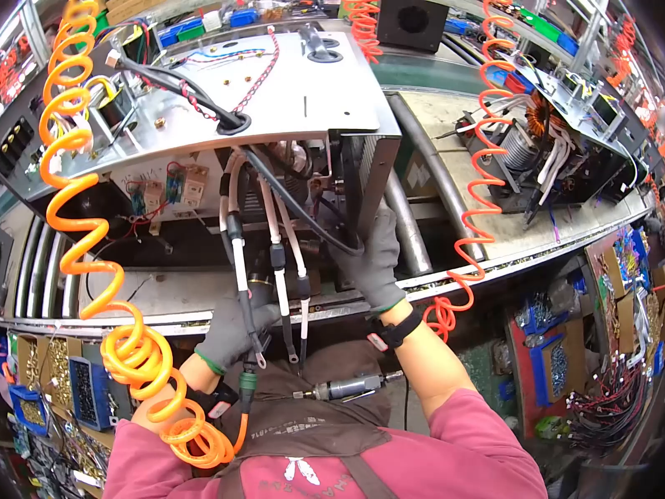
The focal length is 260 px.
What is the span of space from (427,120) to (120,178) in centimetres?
75.4

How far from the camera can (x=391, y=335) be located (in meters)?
0.338

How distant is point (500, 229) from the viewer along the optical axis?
0.502 m

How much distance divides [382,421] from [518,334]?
0.807 meters

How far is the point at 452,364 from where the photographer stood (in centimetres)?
29.8

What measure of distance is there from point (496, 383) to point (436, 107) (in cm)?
129.1

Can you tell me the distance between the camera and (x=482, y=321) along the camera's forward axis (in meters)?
1.084

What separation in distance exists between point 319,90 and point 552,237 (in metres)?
0.694

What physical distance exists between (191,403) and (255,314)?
163 millimetres

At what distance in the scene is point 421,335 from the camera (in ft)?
1.068

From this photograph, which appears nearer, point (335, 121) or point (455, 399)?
point (335, 121)

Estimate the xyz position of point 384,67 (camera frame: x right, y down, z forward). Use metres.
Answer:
(0.194, -0.657, 0.742)

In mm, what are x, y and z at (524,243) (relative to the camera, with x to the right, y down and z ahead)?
(464, -13, 487)

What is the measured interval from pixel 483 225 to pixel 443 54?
3.308 feet

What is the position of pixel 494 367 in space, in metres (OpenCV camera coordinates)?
(0.825, 0.592, 0.996)

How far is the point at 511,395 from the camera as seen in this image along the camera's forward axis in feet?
3.027

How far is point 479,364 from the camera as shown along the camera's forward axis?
104.8 centimetres

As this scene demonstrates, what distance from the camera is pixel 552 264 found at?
2.834 ft

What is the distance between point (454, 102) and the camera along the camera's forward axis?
0.697 meters
